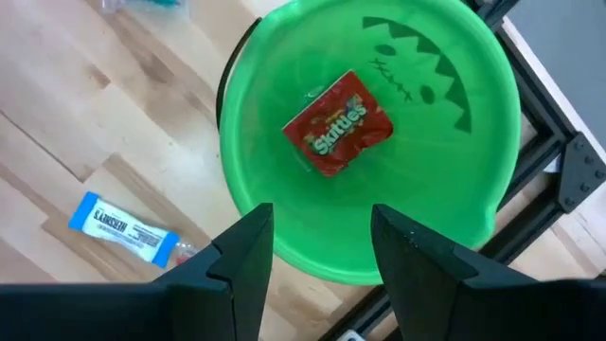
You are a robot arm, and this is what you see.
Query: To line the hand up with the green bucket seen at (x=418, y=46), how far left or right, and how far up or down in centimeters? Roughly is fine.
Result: right by 7 and up by 6
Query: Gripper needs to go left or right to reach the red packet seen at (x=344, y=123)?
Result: right
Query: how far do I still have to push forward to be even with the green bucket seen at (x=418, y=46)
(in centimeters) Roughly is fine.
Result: 12
